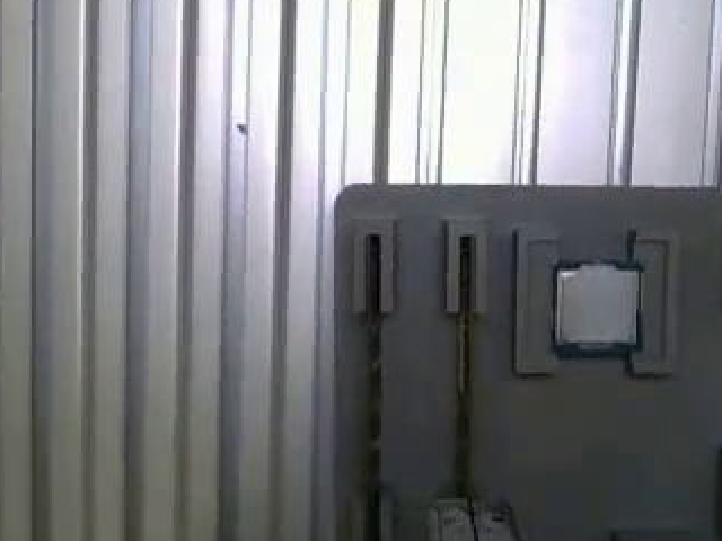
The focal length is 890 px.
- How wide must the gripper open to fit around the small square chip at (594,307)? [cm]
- Around 3.3 cm across.
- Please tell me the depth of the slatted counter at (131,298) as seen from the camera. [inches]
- The slatted counter at (131,298) sits about 14.6 in away.
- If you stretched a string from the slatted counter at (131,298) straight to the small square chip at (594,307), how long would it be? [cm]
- Looks like 18.9 cm.
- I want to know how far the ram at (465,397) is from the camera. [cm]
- It's about 36.4 cm away.
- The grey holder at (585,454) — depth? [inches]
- The depth is 14.6 in.
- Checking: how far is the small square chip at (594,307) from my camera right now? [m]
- Approximately 0.353 m.
